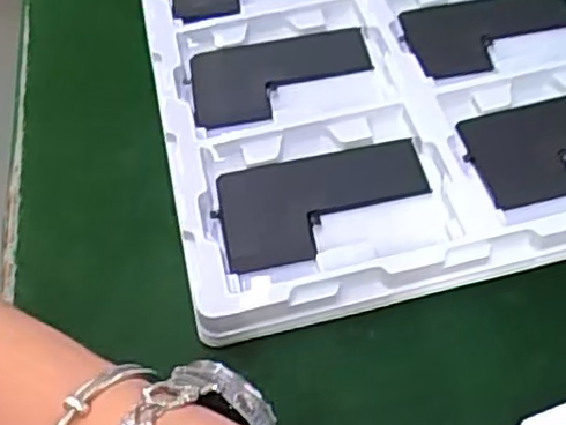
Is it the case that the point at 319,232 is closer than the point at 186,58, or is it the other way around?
the point at 319,232

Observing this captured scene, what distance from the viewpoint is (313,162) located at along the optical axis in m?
0.412

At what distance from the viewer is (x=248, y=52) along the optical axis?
476mm

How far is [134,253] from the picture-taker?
1.350 ft

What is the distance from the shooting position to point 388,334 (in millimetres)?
361

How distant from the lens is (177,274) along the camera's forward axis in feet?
1.329

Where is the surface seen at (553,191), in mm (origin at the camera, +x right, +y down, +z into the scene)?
(136, -11, 382)

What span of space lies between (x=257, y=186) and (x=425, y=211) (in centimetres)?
8.9

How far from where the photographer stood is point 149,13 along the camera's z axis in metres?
0.496

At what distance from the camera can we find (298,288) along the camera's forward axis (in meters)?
0.355

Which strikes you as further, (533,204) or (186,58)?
(186,58)

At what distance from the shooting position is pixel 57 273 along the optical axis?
0.410 m

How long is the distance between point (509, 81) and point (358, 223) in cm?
12.7

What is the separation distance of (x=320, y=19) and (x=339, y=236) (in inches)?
6.55

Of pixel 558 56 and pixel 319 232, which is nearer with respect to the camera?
pixel 319 232

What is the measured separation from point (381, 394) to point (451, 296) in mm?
64

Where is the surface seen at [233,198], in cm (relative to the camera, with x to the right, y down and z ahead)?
(-2.5, -0.8, 40.6)

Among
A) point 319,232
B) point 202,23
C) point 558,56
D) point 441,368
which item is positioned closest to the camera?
point 441,368

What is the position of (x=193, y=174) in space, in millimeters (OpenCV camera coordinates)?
(-46, -20, 403)

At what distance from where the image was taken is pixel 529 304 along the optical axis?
1.201 feet

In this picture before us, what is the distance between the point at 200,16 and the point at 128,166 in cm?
11.3

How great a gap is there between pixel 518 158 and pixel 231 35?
194 millimetres

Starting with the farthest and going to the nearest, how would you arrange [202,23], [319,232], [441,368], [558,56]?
[202,23], [558,56], [319,232], [441,368]
